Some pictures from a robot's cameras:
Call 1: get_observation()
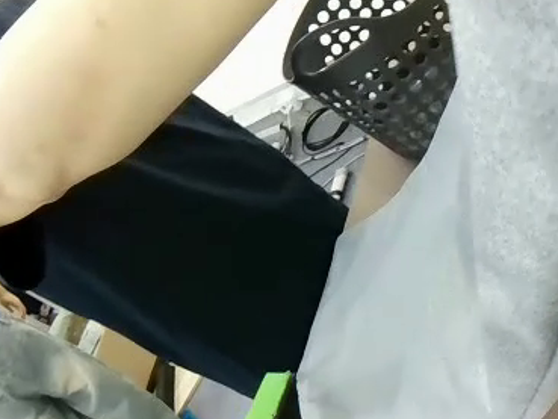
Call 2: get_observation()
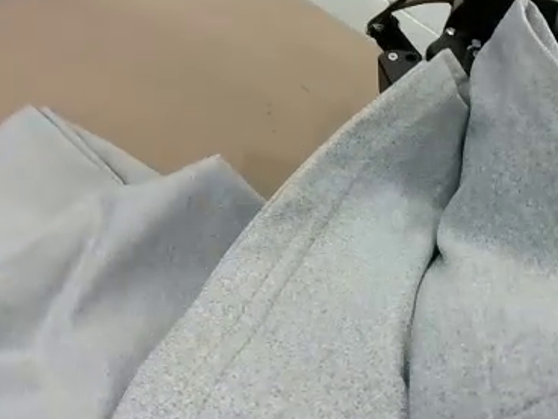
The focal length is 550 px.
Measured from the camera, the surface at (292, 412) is 0.092 metres away.
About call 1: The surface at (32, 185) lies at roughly 0.270 metres from the camera.
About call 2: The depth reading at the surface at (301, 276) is 0.112 metres.
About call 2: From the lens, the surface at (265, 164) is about 0.460 metres away.
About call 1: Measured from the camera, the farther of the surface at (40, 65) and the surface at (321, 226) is the surface at (321, 226).
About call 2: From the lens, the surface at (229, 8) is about 0.618 metres away.
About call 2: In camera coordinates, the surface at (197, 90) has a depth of 0.489 metres.
